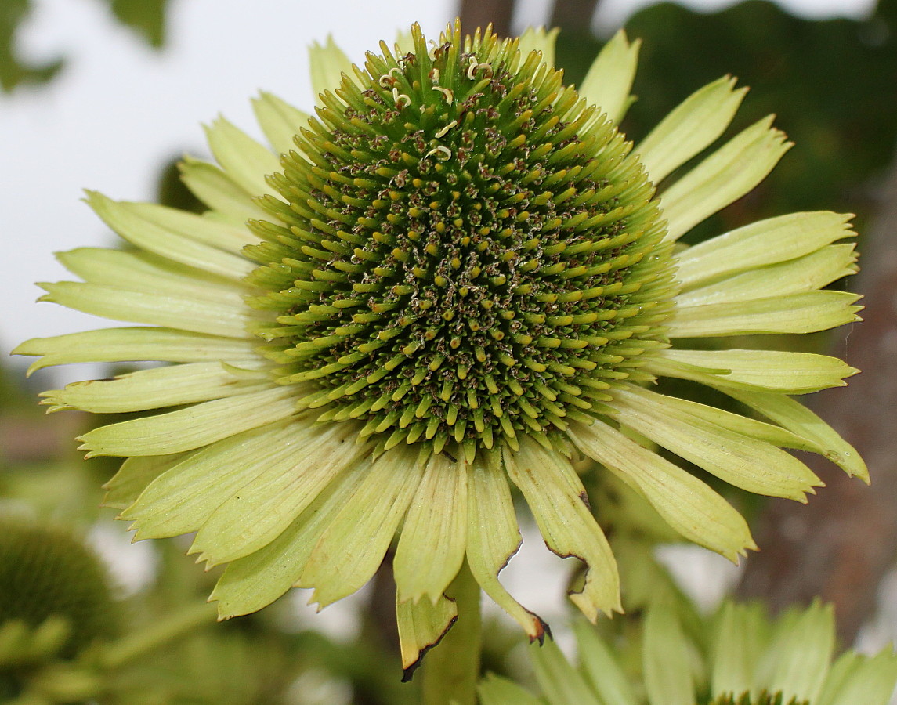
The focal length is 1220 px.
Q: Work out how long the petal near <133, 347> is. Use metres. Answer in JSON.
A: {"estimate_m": 0.023}
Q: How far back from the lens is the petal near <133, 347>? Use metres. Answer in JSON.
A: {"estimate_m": 0.115}
